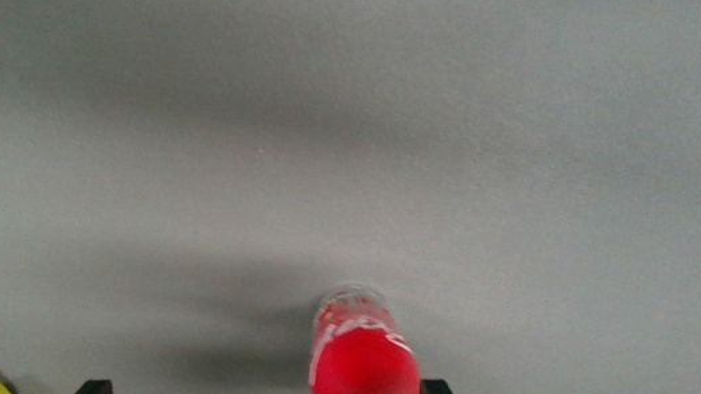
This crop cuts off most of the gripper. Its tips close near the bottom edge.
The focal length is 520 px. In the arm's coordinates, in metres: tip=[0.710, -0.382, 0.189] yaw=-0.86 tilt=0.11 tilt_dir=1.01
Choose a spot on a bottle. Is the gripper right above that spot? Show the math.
Bottle: at (365, 378)
Going straight down, the gripper lands at: (288, 284)
Offset right in the picture ≈ 0.036 m
Offset up in the picture ≈ -0.013 m
Picture right, in the arm's axes = (cos(yaw), sin(yaw)) = (cos(-0.86), sin(-0.86)) = (0.652, -0.758)
Picture up, in the arm's axes = (-sin(yaw), cos(yaw)) = (0.758, 0.652)
Move = offset right × picture right + offset up × picture up = 0.036 × (0.652, -0.758) + (-0.013) × (0.758, 0.652) = (0.014, -0.036) m
Target = tip + move = (0.710, -0.382) + (0.014, -0.036) = (0.724, -0.418) m
Length of the move = √(0.014² + (-0.036)²) = 0.039 m
Lined up (within 0.02 m)? 0.039 ≥ 0.02, so no
